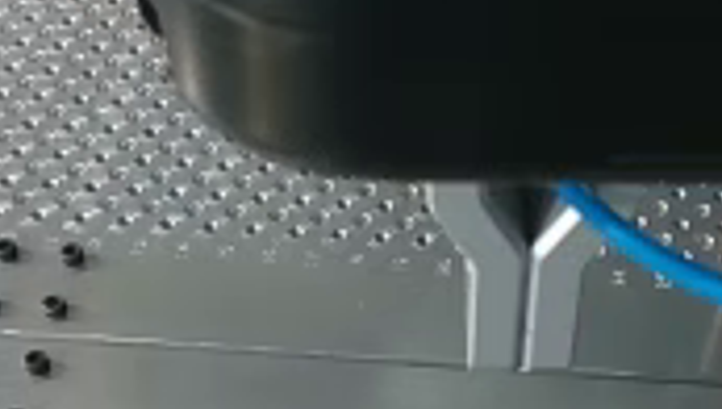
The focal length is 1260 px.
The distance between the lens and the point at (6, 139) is 63.6 cm.
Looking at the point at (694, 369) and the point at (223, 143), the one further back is the point at (223, 143).
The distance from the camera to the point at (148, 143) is 63.3 cm.
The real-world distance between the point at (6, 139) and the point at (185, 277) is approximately 13.1 cm.
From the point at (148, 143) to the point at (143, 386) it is 14.7 cm.
